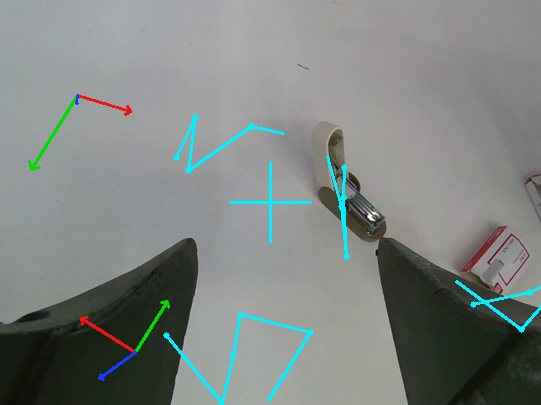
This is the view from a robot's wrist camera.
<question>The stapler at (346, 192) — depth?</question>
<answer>298mm from the camera.</answer>
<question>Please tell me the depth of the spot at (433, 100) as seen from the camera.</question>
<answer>The camera is 385mm from the spot at (433, 100).</answer>
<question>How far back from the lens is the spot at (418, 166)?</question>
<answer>Around 347mm.</answer>
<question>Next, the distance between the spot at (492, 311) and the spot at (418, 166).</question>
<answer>~298mm</answer>
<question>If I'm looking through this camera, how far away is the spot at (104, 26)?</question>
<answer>Close to 356mm.</answer>
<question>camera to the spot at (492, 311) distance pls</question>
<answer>About 72mm from the camera.</answer>
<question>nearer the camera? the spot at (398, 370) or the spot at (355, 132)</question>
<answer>Closer: the spot at (398, 370)</answer>
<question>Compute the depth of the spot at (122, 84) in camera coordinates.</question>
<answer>About 333mm.</answer>
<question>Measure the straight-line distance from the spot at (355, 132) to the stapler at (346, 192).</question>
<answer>The distance is about 82mm.</answer>
